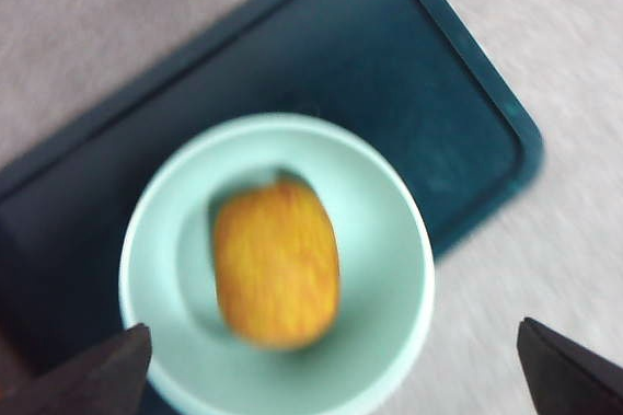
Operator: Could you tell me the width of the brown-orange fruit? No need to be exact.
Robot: The real width of the brown-orange fruit is roughly 0.05 m.
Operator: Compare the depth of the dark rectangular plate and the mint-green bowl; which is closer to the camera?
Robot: Of the dark rectangular plate and the mint-green bowl, the shallower in depth is the mint-green bowl.
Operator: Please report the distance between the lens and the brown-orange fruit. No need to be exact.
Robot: Relative to the camera, the brown-orange fruit sits at a depth of 0.21 m.
